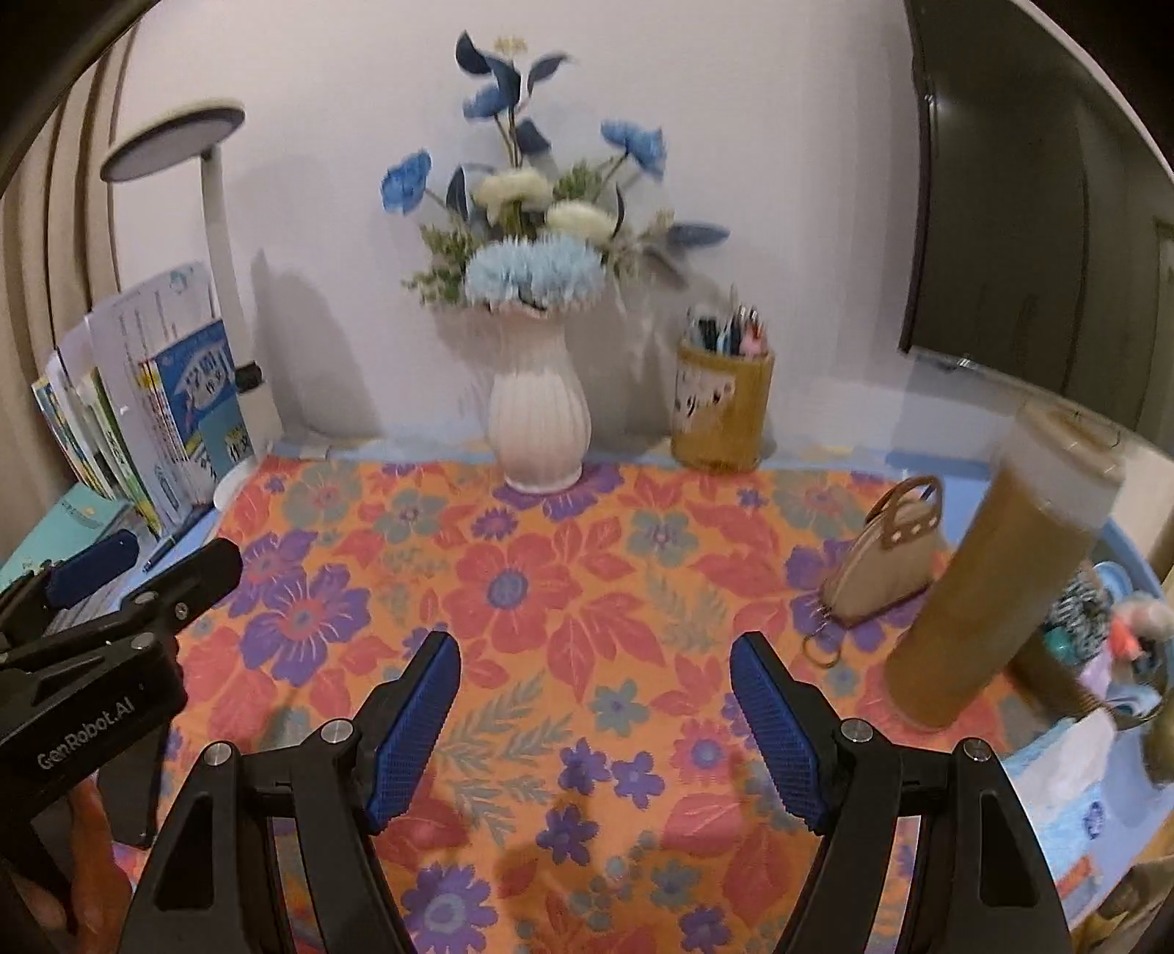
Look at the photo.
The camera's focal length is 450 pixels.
To grasp the pen holder, what opening width is needed?
86 mm.

Order the pen holder and the small tan purse by distance to the camera: which is closest?
The small tan purse.

